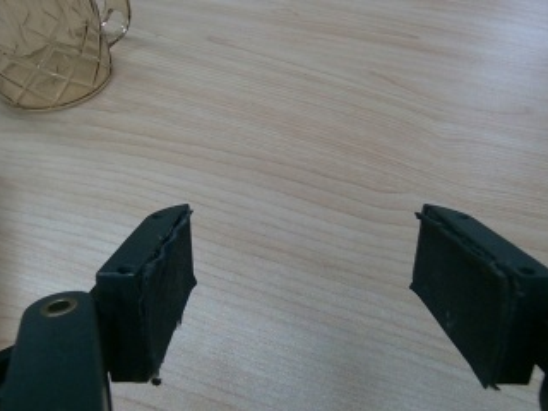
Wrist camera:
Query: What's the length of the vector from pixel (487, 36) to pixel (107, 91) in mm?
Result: 270 mm.
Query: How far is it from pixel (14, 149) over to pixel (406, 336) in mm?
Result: 209 mm.
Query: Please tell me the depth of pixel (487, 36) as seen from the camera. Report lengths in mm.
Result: 275 mm.
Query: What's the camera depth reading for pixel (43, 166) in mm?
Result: 186 mm.
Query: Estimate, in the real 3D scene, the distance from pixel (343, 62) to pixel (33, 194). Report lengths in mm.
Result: 199 mm.
